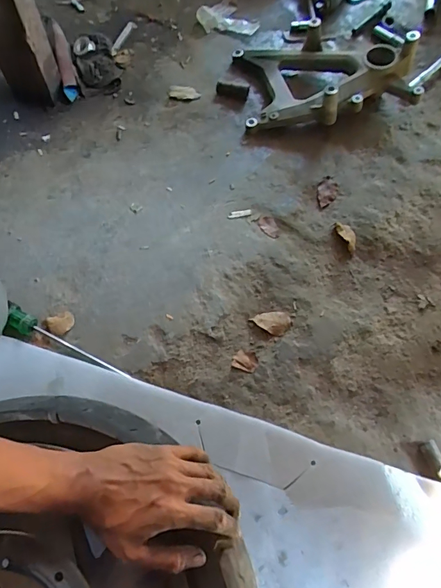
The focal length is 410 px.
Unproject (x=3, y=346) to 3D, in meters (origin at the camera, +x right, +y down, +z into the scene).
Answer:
(-0.314, 0.076, 0.595)

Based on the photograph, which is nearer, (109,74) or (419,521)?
(419,521)

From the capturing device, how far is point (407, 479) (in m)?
0.529

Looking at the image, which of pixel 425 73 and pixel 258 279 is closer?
pixel 258 279

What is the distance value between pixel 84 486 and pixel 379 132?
2.536ft

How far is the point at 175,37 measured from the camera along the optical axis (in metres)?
0.892

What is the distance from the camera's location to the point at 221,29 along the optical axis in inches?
35.27

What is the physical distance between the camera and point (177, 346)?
2.012ft

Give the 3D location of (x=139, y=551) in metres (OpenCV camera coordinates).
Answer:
(-0.074, 0.234, 0.373)

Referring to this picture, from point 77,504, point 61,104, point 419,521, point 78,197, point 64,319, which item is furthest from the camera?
point 61,104

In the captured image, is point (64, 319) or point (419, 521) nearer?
point (419, 521)

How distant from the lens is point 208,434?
0.554 metres

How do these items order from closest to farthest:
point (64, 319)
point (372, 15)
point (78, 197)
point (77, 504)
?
point (77, 504) → point (64, 319) → point (78, 197) → point (372, 15)

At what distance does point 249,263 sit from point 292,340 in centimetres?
14.4

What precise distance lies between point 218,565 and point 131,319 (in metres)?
0.348

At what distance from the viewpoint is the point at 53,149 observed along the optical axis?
0.768m

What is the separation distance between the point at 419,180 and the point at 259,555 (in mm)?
668

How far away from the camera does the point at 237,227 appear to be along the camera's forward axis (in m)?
0.702

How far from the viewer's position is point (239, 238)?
27.28 inches

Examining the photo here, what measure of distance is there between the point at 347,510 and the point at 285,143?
622 mm

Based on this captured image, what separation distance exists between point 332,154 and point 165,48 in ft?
1.430

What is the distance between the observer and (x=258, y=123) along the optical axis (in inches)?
30.21

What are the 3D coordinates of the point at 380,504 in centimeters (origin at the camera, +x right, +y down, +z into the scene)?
(20.1, 26.4, 51.5)
